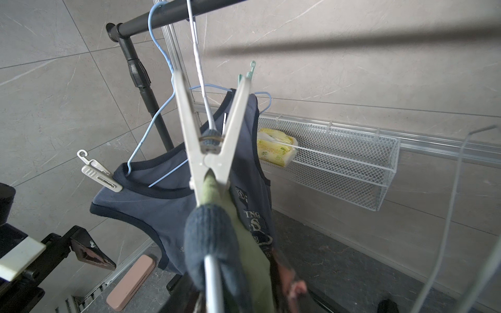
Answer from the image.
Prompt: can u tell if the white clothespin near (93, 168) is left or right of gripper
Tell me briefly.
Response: Looks like left.

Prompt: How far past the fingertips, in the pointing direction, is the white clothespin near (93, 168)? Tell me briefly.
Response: I'd say 15.6 centimetres.

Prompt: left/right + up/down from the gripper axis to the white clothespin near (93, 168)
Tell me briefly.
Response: The gripper should go 21.7 centimetres left and 4.0 centimetres down.

